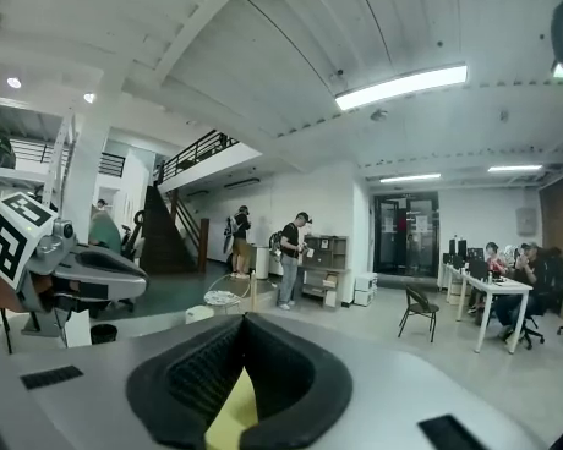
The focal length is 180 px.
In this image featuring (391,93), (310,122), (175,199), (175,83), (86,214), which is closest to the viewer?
(86,214)

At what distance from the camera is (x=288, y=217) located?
4.259 metres

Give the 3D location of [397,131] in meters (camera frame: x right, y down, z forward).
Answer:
(1.872, -1.441, 2.584)

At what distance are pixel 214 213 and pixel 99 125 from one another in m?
4.907

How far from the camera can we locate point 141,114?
540.9cm

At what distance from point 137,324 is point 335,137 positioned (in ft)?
12.450

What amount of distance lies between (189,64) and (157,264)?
3790mm

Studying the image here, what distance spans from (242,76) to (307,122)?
1.218 metres

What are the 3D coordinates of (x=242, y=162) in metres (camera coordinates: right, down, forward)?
(-0.733, -1.243, 3.451)

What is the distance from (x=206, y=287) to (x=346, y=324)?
2.304 metres

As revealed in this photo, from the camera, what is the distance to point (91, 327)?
997 millimetres

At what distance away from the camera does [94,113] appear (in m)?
0.895

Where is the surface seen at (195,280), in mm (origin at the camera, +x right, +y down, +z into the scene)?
(-1612, 1081, 3185)

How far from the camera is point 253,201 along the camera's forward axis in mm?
4897

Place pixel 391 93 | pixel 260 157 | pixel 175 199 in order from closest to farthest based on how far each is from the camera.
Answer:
1. pixel 391 93
2. pixel 260 157
3. pixel 175 199

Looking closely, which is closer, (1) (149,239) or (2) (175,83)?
(2) (175,83)

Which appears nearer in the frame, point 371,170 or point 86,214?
point 86,214

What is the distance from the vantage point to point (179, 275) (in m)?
3.346

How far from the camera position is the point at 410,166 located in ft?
11.581

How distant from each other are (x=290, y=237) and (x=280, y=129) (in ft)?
5.836

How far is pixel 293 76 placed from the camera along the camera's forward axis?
1701 mm

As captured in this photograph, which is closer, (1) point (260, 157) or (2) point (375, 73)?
(2) point (375, 73)

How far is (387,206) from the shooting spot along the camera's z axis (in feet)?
17.556
